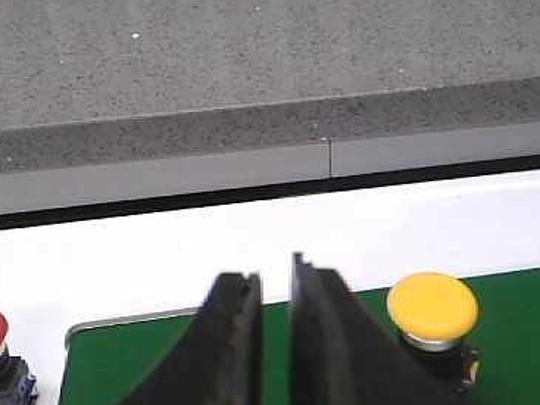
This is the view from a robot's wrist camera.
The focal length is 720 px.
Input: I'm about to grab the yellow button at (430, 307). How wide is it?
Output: About 1.6 inches
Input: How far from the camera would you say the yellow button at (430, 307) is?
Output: About 12.9 inches
